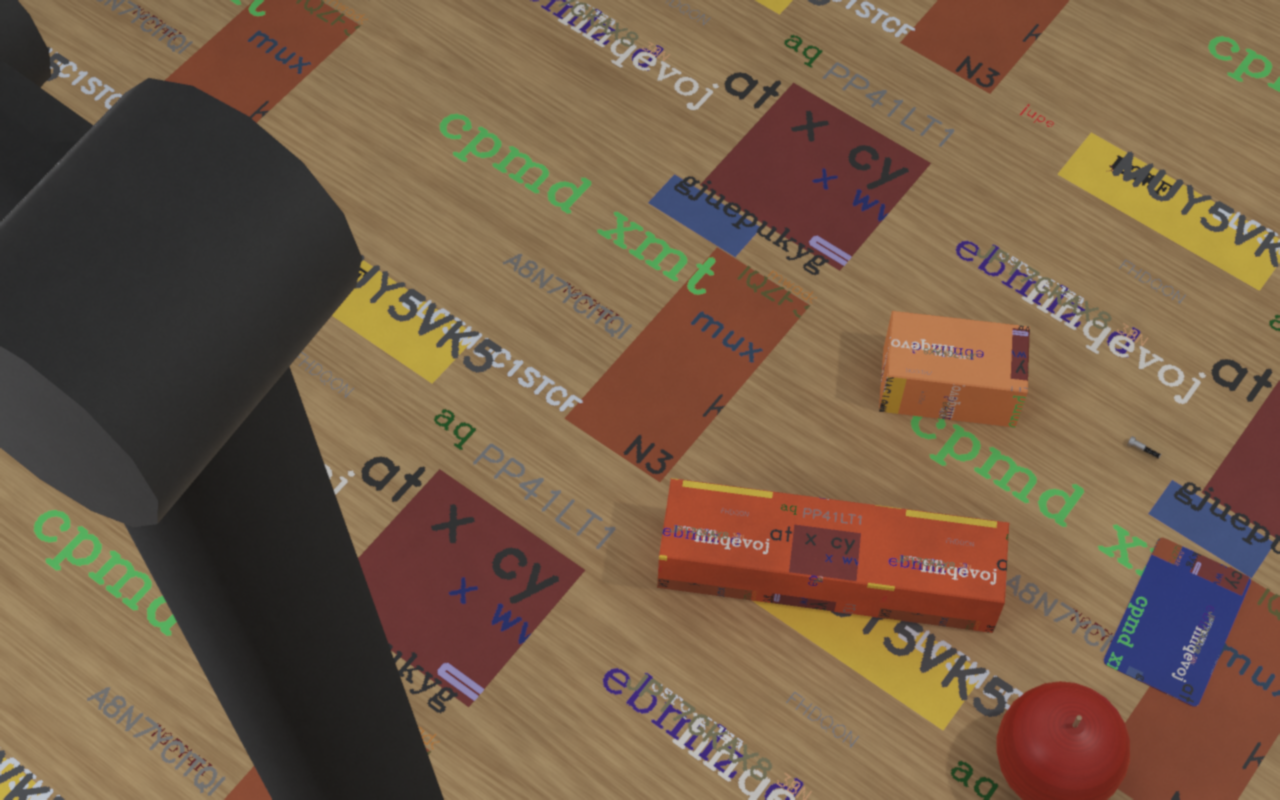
> Depth estimate for the surface at 252,773, please.
42.0 inches.
> For this image, determine the depth of the card seen at 1177,621.
44.1 inches.
> For the log: distance between the card seen at 1177,621 and the bolt seen at 1142,447?
4.1 inches.
> Any idea how far the surface at 626,420 is from the surface at 949,365?
7.2 inches.
